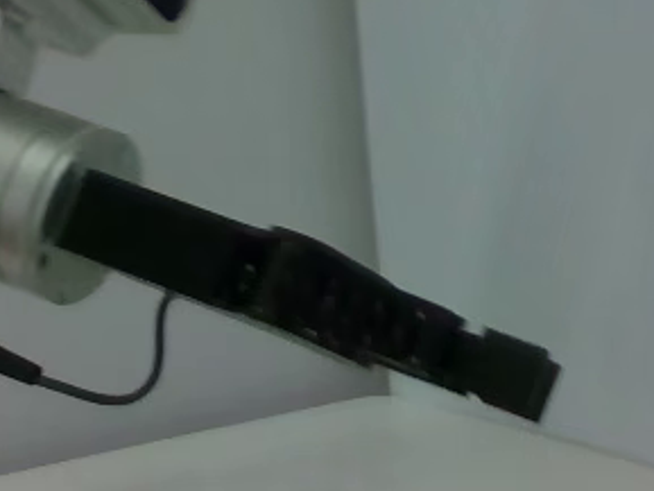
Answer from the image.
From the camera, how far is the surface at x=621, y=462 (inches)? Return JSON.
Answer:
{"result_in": 30}
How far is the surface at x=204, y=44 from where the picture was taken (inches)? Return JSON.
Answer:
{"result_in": 34}
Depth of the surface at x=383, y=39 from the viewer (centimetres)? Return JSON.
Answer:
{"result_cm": 89}
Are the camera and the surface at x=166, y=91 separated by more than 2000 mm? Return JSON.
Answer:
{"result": false}
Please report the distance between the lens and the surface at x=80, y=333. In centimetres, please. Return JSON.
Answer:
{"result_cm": 84}
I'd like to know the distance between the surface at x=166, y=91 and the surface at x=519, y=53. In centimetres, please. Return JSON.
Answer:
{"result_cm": 22}
